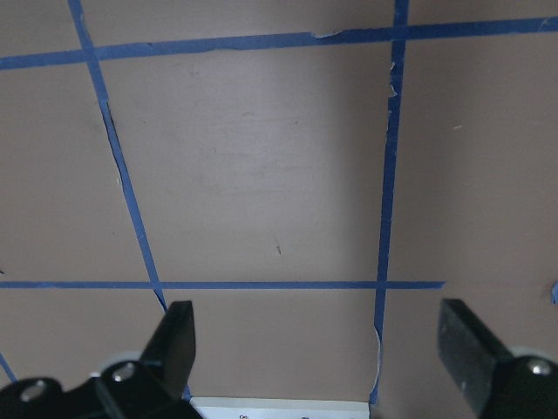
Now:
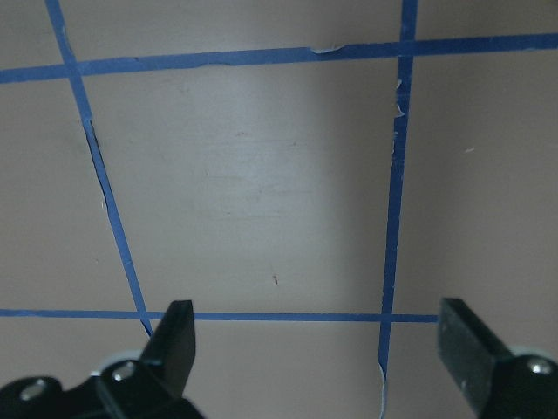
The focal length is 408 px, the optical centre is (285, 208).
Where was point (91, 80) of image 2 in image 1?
[108, 65]
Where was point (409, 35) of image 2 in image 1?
[401, 20]
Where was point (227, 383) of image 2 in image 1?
[234, 348]
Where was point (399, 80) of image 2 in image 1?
[393, 63]
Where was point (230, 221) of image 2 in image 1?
[237, 195]
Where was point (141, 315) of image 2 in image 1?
[154, 285]
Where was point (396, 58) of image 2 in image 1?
[389, 42]
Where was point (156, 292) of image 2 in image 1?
[168, 264]
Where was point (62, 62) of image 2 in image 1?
[80, 47]
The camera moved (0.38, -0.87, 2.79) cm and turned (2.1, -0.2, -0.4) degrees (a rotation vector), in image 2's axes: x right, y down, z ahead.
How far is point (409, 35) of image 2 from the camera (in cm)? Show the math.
In image 1: (401, 20)
Lens distortion: small
Without the rotation = (401, 20) rotated by (-2.1, 0.2, 0.4) degrees = (402, 38)
Parallax in x = 402 - 409 = -7 px, too small to triangulate
Depth: about 26.8 cm
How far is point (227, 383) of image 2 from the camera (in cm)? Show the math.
In image 1: (234, 348)
Lens distortion: small
Without the rotation = (234, 348) rotated by (-2.1, 0.2, 0.4) degrees = (234, 365)
Parallax in y = 365 - 383 = -18 px
Pixels from centre = 365 - 208 = 157 px
Depth = (focal length * move down - pixels from centre * move ahead) / parallax = (408 * (-0.87) - 157 * 2.79) / (-18) = (-354.96 - 438.03) / (-18) = -792.99 / (-18) = 44.1 cm
